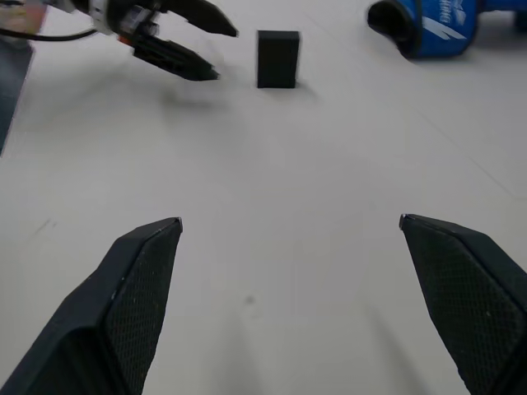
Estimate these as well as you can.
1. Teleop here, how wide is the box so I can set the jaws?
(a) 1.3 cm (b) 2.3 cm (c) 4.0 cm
c
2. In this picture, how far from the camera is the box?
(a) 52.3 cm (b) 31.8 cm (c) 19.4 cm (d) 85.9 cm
b
